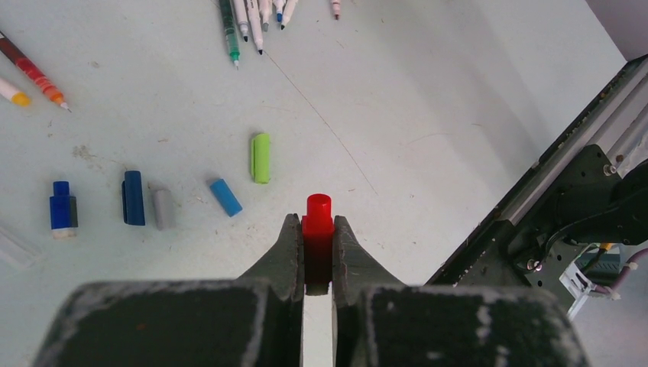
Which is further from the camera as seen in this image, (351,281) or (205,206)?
(205,206)

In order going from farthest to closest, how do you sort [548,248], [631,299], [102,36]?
[631,299] > [548,248] > [102,36]

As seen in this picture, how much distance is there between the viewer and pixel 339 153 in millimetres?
306

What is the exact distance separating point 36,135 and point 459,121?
375 mm

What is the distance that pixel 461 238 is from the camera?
0.332m

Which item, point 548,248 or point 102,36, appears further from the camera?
point 548,248

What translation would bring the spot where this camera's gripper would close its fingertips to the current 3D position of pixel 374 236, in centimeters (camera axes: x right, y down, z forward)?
(4.7, 3.1, 15.4)

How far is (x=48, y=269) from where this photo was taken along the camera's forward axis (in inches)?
8.89

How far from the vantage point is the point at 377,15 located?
0.342 m

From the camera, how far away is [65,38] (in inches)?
9.88

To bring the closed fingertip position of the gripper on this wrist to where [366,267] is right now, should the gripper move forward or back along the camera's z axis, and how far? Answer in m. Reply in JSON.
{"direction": "back", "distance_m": 0.061}

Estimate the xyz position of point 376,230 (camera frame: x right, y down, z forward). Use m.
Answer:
(0.046, 0.043, 0.305)

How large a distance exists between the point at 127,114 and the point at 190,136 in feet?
0.161

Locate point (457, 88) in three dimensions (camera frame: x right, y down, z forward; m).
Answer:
(0.144, -0.106, 0.360)

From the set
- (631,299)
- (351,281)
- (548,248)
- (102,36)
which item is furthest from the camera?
(631,299)

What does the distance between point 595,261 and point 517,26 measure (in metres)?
0.297

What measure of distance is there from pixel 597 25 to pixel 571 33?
0.058 m

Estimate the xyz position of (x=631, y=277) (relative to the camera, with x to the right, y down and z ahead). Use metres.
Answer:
(0.366, 0.112, 0.390)

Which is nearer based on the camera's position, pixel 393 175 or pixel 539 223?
pixel 393 175

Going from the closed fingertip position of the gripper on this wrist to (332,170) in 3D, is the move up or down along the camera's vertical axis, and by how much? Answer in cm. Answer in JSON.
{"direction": "up", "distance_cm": 3.1}

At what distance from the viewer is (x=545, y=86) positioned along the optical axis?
403 millimetres

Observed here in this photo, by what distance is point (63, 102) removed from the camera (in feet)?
0.785

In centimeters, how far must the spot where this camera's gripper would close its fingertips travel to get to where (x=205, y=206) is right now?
14.8

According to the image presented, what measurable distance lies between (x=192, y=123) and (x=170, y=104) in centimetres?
2.3

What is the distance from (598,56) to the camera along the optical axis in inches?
17.44

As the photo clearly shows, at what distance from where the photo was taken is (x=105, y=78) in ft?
0.837

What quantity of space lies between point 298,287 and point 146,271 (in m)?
0.200
